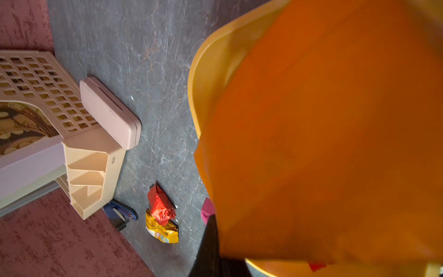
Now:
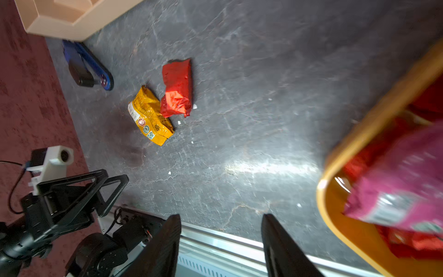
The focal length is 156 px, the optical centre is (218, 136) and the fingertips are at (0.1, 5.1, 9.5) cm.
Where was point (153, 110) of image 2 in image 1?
[158, 223]
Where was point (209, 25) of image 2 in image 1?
[151, 160]
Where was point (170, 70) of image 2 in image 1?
[150, 195]
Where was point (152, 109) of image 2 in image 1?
[157, 223]
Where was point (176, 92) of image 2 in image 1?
[157, 209]
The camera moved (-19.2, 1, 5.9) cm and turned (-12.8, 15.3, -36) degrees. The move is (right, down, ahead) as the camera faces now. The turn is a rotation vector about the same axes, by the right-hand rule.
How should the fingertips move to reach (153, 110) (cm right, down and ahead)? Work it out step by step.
In image 1: (158, 223)
Lens distortion: small
With the camera's turn undone = (158, 223) rotated by (12.8, -15.3, 36) degrees = (76, 126)
Parallax in x = 76 - 153 = -77 px
Pixels from centre = 76 - 218 = -142 px
Depth = (focal length · move right - pixels from centre · move ahead) / parallax = (156 · (-19.2) - (-142) · 5.9) / (-77) = (-2995.2 - (-837.8)) / (-77) = -2157.4 / (-77) = 28.0 cm
Right of the camera ≈ -11.8 cm
Down from the camera ≈ -4.4 cm
Offset = (right, down, depth) - fingertips = (-11.8, -4.4, 28.0) - (0.1, 5.1, 9.5) = (-11.9, -9.5, 18.5) cm
Between the fingers? no
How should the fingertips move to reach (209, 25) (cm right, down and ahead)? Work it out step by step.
In image 1: (151, 160)
Lens distortion: small
With the camera's turn undone = (151, 160) rotated by (12.8, -15.3, 36) degrees = (104, 61)
Parallax in x = 104 - 209 = -105 px
Pixels from centre = 104 - 218 = -114 px
Depth = (focal length · move right - pixels from centre · move ahead) / parallax = (156 · (-19.2) - (-114) · 5.9) / (-105) = (-2995.2 - (-672.6)) / (-105) = -2322.6 / (-105) = 22.1 cm
Right of the camera ≈ -1.3 cm
Down from the camera ≈ -14.7 cm
Offset = (right, down, depth) - fingertips = (-1.3, -14.7, 22.1) - (0.1, 5.1, 9.5) = (-1.4, -19.8, 12.6) cm
Between the fingers? no
